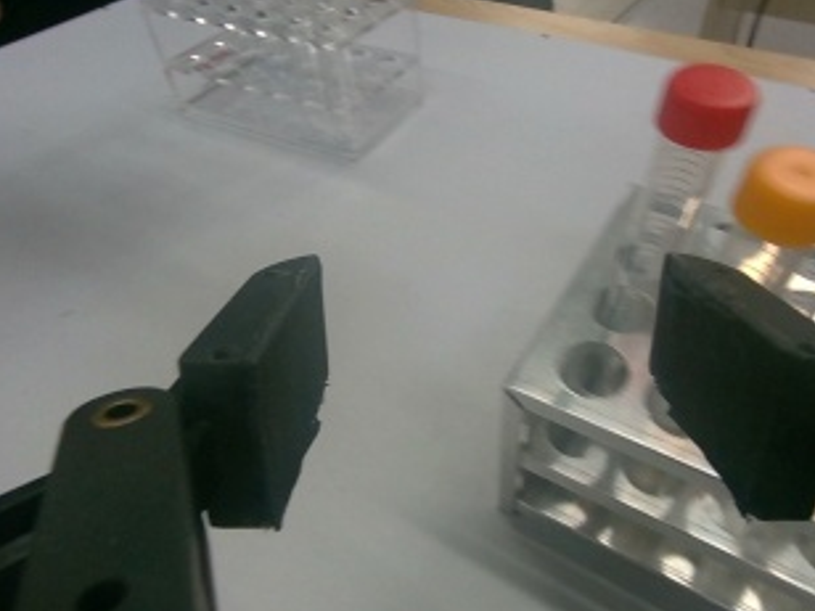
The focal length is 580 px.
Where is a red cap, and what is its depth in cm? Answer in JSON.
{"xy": [707, 101], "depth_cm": 12.6}
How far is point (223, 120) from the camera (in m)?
0.393
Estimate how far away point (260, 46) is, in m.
0.334
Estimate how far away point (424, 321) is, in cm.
26.1
